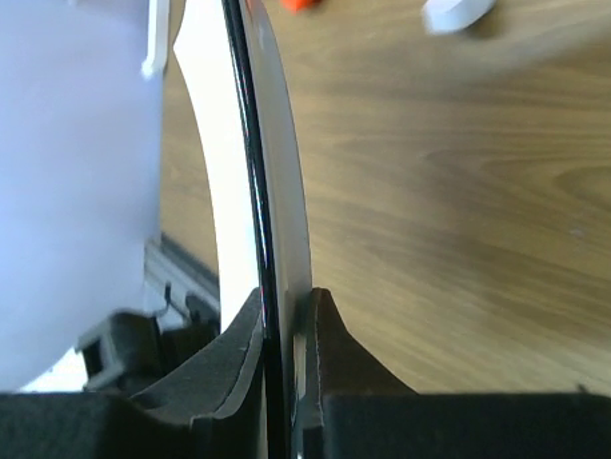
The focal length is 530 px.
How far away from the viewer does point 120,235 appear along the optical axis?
817 mm

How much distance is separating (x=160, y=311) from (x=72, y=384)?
0.269 m

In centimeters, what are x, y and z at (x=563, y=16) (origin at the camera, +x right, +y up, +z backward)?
(13.0, 10.7, -26.0)

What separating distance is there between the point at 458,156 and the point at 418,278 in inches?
3.40

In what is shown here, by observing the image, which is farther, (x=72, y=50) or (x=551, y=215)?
(x=72, y=50)

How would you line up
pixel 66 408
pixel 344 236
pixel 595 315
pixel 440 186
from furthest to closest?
pixel 344 236, pixel 440 186, pixel 595 315, pixel 66 408

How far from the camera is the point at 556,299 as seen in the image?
0.271 metres

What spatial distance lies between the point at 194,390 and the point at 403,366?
0.312 meters

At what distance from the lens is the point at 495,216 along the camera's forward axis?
0.300 m

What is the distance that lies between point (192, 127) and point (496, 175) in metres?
0.468

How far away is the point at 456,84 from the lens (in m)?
0.318

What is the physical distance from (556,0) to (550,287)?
0.484ft

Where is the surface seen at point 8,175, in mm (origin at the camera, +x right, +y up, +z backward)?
(-404, 74, -713)

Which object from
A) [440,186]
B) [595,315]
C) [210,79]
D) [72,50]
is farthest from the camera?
[72,50]

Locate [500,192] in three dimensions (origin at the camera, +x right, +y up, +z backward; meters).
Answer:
(0.112, 0.021, -0.297)

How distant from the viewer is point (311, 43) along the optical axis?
446 millimetres

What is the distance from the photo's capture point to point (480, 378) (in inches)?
12.34

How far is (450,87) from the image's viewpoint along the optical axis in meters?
0.322

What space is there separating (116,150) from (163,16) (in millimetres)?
204

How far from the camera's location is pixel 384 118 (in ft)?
1.223

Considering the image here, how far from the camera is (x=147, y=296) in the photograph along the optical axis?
33.80 inches

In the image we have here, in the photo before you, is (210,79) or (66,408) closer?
(66,408)

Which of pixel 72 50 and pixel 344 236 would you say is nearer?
pixel 344 236
